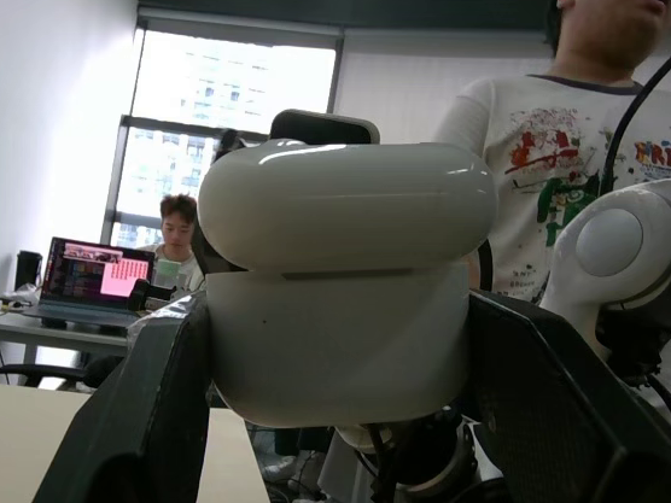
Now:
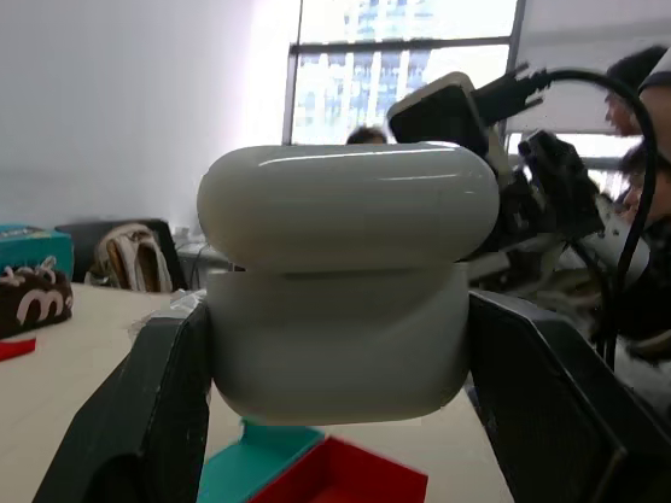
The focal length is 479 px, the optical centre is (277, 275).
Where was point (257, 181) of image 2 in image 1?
moved
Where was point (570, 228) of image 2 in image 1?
hidden
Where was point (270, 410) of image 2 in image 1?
on the gripper
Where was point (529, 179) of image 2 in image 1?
hidden
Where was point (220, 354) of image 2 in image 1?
on the gripper
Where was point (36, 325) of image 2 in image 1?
out of view
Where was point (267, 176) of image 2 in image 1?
moved
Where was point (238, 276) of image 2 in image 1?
on the gripper
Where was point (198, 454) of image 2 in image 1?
on the gripper
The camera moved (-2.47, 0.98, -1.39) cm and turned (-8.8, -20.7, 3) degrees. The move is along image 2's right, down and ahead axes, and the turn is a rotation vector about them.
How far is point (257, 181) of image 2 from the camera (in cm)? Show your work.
In image 1: it moved, so can't triangulate
Depth ~ 7.7 cm
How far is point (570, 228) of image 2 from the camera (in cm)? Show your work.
In image 1: hidden, so can't triangulate
Depth ~ 20.7 cm
